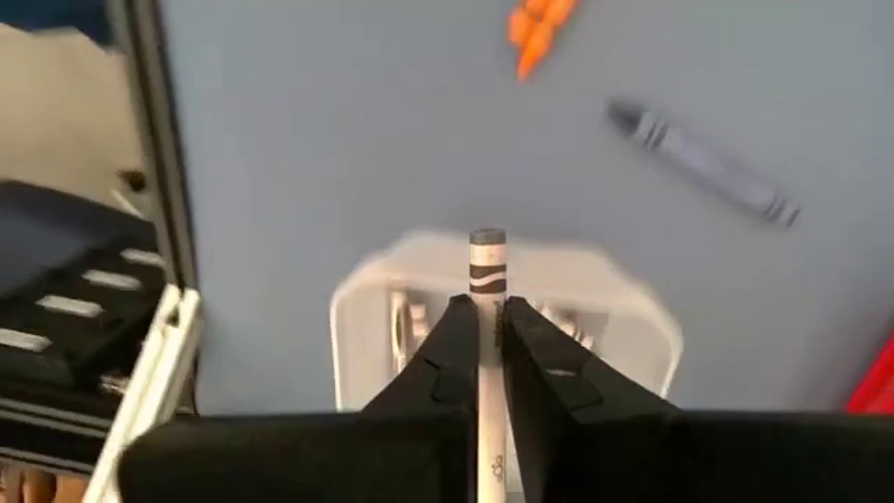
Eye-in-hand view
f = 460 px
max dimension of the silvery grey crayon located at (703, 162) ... 97 mm
